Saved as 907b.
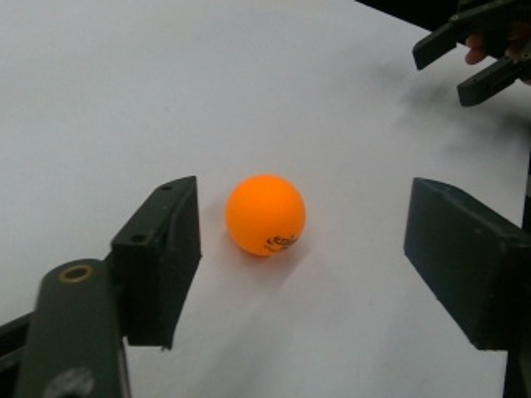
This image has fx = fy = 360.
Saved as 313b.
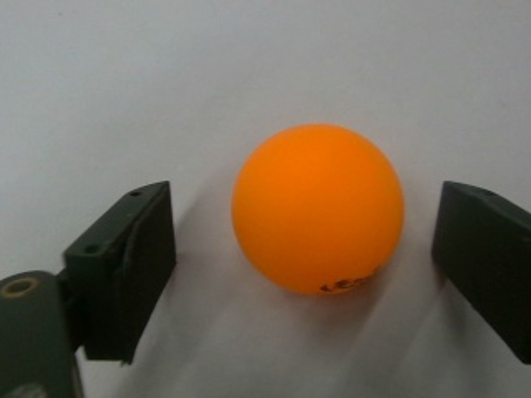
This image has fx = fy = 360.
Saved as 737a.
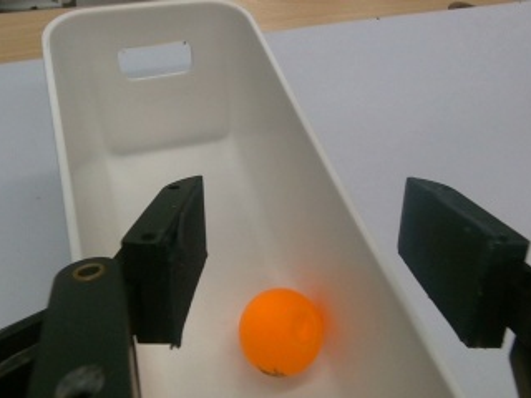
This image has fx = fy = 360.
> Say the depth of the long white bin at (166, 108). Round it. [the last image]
23cm
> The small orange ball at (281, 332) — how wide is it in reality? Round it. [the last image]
4cm
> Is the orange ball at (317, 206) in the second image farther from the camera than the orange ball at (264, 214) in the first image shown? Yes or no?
No
